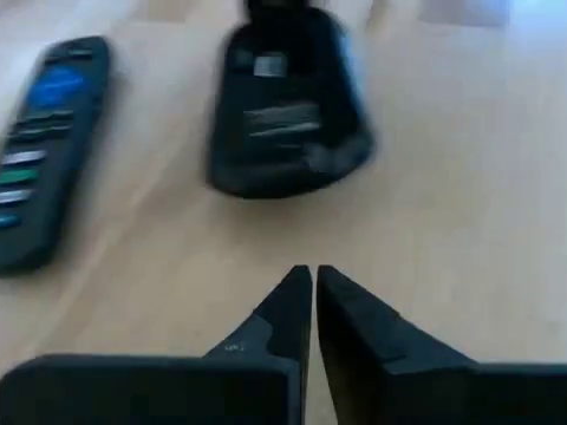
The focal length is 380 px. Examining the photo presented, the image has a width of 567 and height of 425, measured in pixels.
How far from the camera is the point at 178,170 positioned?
16.8 centimetres

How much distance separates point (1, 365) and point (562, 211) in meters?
0.204

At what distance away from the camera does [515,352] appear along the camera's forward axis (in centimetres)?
11.5

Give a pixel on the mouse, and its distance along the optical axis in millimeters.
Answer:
(286,106), 136 millimeters

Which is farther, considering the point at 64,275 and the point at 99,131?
the point at 99,131

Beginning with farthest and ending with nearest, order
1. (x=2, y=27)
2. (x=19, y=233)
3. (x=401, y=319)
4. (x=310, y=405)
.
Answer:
(x=2, y=27) → (x=19, y=233) → (x=310, y=405) → (x=401, y=319)

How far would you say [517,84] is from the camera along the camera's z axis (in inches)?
7.07

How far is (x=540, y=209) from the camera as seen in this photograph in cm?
14.2

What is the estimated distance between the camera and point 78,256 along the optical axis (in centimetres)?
14.7

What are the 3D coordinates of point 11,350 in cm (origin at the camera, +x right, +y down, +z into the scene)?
(-9.5, 4.8, 12.7)

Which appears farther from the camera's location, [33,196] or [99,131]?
[99,131]

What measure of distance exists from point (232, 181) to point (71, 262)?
7.5cm

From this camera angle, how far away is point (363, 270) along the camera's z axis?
0.440 ft

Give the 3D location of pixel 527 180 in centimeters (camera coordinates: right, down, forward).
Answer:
(9.3, -1.2, 15.0)

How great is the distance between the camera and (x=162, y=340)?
0.126 meters

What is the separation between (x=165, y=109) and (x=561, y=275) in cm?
18.0

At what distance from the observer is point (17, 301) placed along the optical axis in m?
0.138

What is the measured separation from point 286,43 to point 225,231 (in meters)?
0.080
